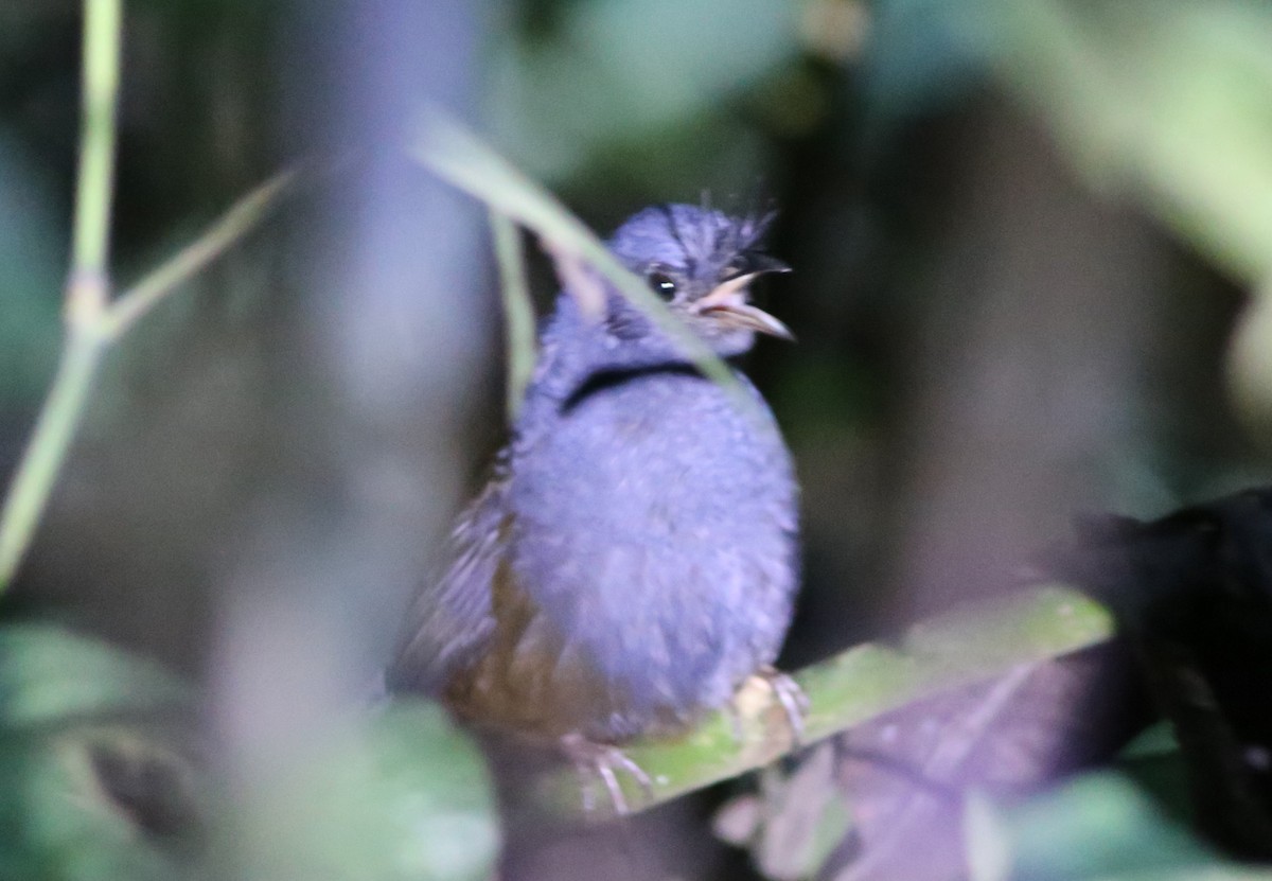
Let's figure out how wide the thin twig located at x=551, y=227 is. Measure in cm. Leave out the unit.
0.6
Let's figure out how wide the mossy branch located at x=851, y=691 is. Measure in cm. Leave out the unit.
1.2
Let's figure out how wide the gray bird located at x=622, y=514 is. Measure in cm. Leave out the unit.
6.0
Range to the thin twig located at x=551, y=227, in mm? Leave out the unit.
273
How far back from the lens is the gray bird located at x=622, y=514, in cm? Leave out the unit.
33.0
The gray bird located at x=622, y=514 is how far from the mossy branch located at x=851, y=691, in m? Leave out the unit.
0.058
